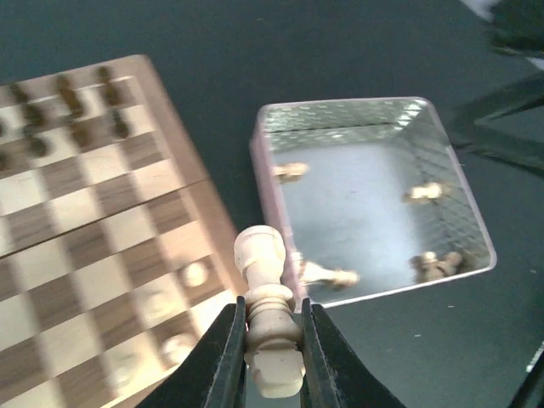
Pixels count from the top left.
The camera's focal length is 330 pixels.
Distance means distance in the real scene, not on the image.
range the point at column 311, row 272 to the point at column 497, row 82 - 0.36 m
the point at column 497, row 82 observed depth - 0.42 m
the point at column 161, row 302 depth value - 0.23 m
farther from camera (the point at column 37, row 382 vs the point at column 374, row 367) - the point at column 374, row 367
